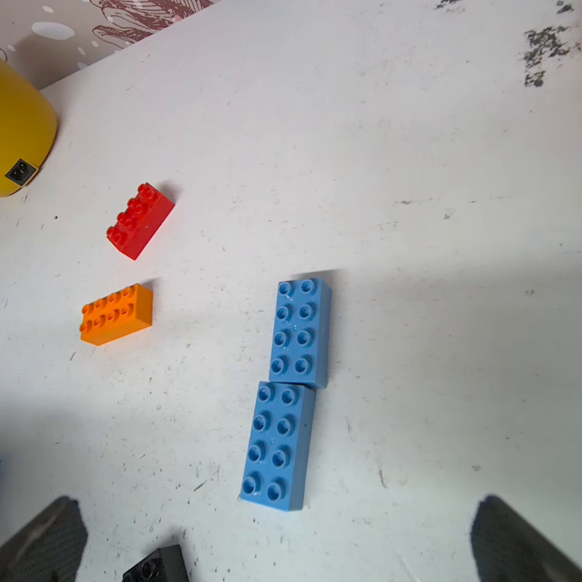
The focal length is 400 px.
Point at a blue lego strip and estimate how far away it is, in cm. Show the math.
Pixel: (301, 333)
Endpoints: (297, 383), (305, 279)
Size in pixels = sqrt((305 - 297)**2 + (383 - 279)**2) = 104 px
Actual size ~ 6.2 cm
Distance from the camera = focal length * actual size / size in pixels = 400 * 6.2 / 104 = 23.8 cm
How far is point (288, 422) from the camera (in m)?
0.225
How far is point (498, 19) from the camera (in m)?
0.288
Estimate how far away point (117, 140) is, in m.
0.478
